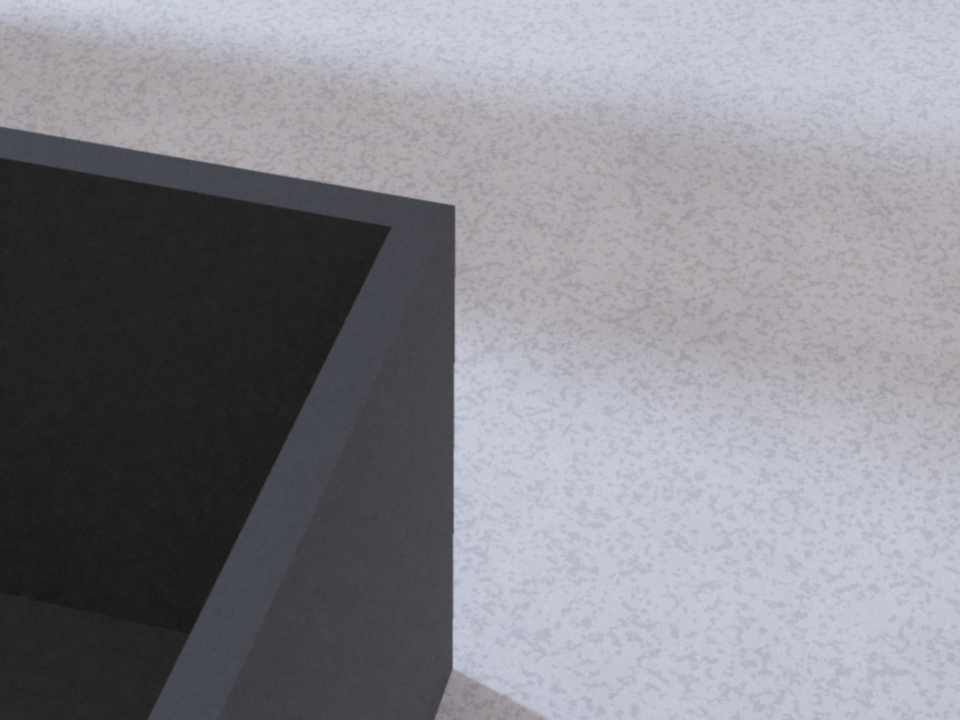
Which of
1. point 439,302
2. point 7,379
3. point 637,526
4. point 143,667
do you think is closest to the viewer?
point 439,302

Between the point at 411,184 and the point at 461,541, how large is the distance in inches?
5.22

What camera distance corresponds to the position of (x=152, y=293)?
0.352 metres

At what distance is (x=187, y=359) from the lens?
0.361 meters

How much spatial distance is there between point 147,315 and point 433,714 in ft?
0.340

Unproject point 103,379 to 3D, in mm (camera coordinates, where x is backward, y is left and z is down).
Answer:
(-370, 70, 4)

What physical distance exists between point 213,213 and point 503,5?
0.288 metres

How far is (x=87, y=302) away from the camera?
0.358 metres

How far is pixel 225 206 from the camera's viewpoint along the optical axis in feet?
1.098

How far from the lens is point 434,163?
0.545 meters

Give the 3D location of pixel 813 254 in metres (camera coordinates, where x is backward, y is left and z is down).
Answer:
(-0.517, -0.087, -0.027)

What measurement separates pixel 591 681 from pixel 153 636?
0.300 feet

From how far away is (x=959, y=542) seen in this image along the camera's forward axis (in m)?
0.441

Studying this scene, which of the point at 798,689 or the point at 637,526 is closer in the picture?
the point at 798,689

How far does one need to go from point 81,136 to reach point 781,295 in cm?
19.9

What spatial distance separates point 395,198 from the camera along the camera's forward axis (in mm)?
334

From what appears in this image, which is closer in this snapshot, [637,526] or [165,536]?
[165,536]

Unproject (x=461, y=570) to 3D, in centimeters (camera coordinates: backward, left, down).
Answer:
(-43.2, 0.4, 4.6)

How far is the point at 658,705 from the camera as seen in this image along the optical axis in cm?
40.5

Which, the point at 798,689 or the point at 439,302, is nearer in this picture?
the point at 439,302

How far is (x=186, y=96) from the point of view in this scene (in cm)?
56.8

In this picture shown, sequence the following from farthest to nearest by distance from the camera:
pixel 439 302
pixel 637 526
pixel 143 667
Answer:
pixel 637 526
pixel 143 667
pixel 439 302
